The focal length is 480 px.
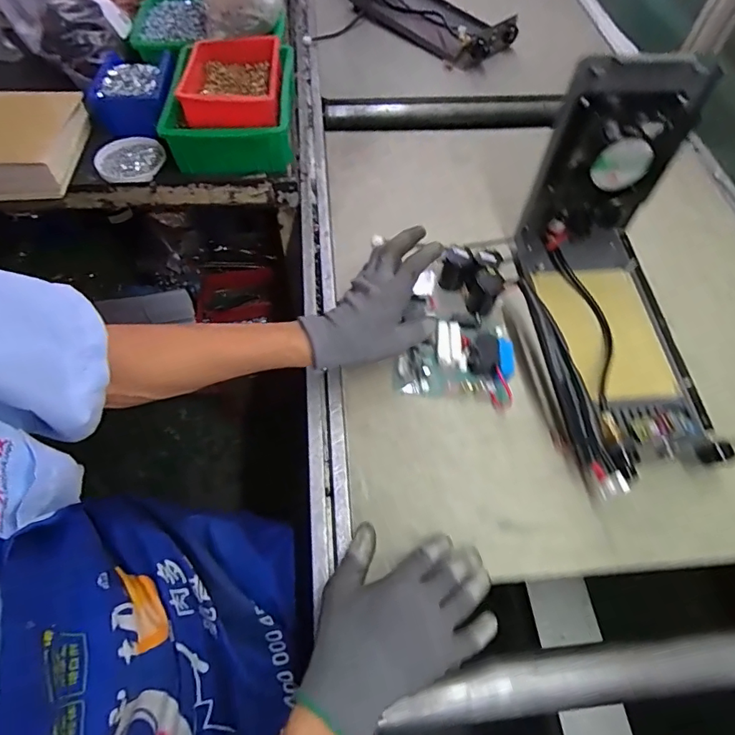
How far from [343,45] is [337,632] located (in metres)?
1.026

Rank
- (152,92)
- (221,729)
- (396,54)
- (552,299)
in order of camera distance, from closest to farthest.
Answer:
(221,729)
(552,299)
(152,92)
(396,54)

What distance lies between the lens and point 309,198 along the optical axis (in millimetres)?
709

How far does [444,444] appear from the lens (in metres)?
0.514

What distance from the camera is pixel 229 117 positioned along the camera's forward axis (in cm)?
65.7

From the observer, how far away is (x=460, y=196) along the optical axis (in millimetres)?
745

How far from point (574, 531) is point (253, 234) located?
2.938 feet

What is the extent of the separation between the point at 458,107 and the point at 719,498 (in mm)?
745

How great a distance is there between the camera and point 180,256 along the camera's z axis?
1.009 metres

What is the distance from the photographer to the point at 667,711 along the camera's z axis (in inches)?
45.04

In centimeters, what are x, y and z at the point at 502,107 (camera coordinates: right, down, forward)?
(25.0, -48.1, 88.7)

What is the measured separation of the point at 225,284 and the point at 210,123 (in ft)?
1.247

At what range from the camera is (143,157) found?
71.3 cm

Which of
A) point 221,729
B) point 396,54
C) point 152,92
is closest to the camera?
point 221,729

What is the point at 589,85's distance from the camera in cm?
49.4

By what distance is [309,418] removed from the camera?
0.532m

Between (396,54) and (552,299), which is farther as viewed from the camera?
(396,54)

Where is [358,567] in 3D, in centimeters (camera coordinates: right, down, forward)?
(-0.8, 17.2, 41.1)

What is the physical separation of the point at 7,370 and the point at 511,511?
17.20 inches

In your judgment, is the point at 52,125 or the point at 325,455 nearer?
the point at 325,455

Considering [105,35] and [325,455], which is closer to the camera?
[325,455]

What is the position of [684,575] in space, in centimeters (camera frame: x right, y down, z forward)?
(37.8, 24.8, 57.2)

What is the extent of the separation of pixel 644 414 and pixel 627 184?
0.263 m
